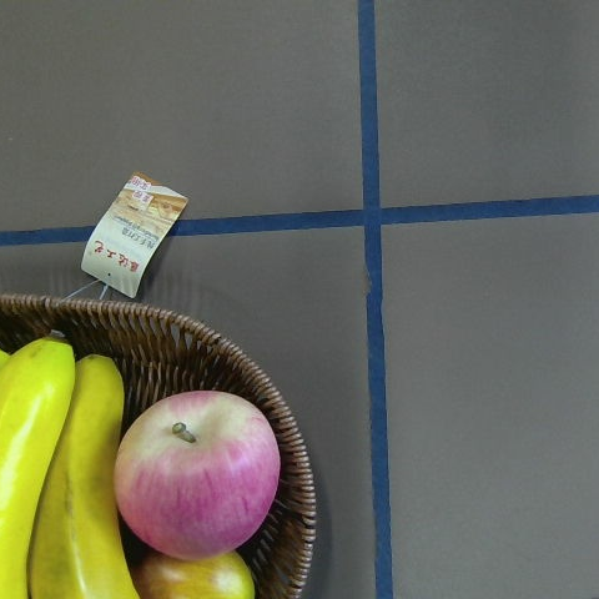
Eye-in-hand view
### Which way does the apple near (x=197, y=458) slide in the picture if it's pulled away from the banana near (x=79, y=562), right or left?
right

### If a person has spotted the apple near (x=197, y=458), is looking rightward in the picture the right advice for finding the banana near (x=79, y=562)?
no

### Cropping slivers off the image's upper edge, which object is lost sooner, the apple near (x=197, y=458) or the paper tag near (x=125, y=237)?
the paper tag

